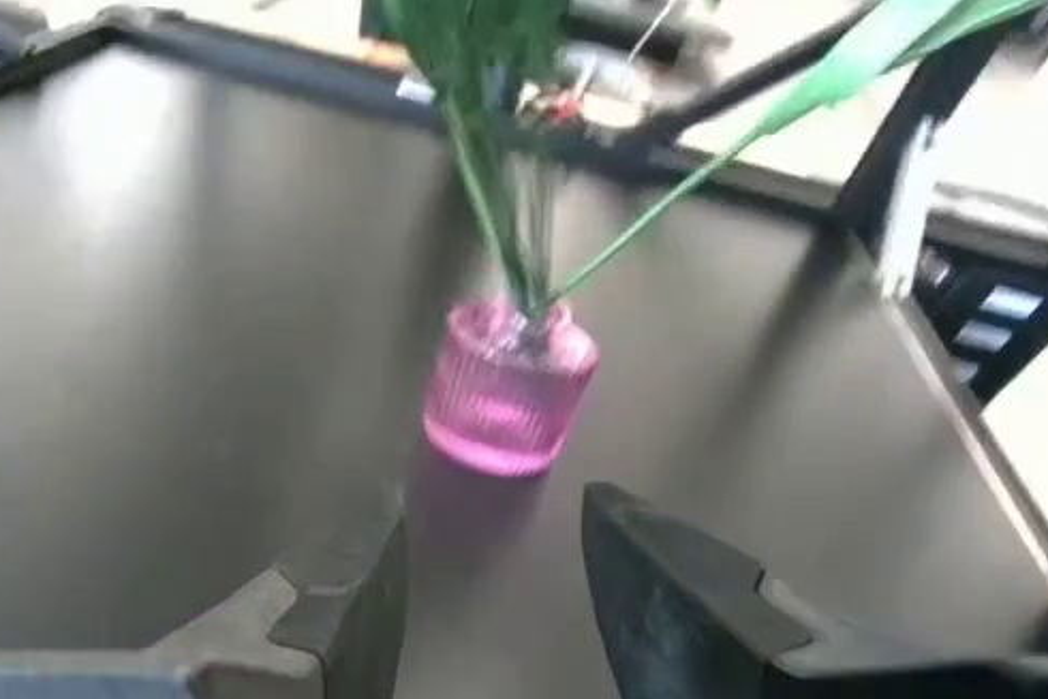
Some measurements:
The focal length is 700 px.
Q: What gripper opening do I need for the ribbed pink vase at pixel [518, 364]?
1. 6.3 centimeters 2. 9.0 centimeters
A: 1
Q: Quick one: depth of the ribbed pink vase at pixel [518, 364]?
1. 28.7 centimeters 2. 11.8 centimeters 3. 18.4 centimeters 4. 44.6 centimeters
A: 1
